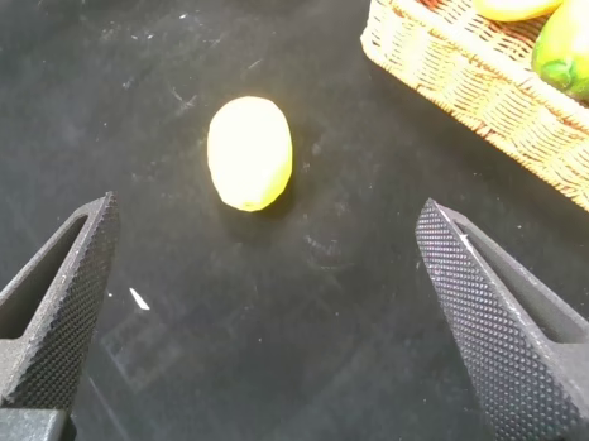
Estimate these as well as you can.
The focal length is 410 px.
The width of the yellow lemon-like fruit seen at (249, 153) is 2.3 inches.
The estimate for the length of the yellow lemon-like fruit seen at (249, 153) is 3.3 inches.
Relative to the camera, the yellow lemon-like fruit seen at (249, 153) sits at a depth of 11.0 inches.
